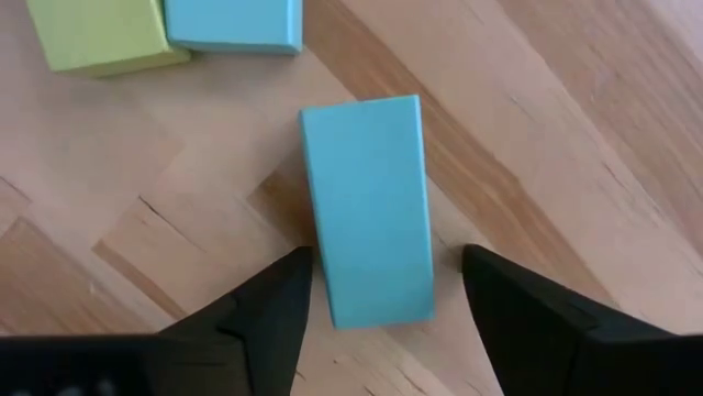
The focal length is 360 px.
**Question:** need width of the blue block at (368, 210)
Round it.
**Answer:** 1 in.

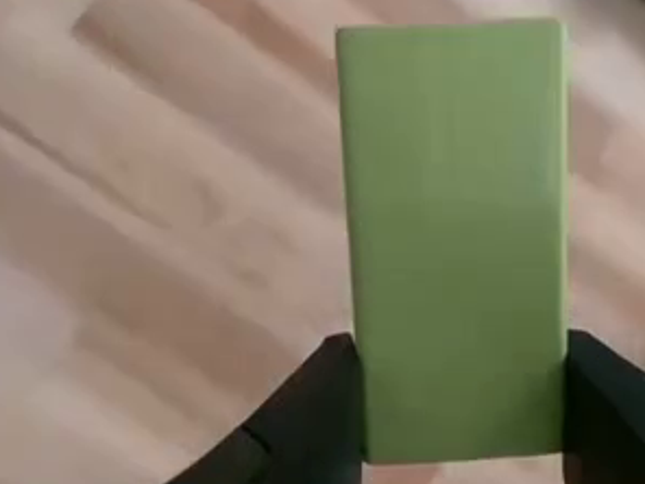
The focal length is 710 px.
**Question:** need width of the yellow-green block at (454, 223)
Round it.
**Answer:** 1 in.

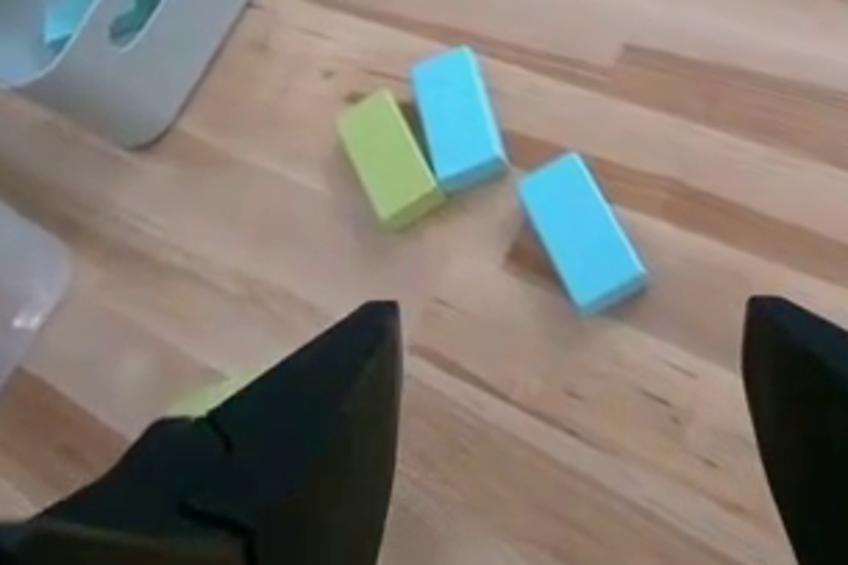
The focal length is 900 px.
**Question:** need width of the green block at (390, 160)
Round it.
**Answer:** 1 in.

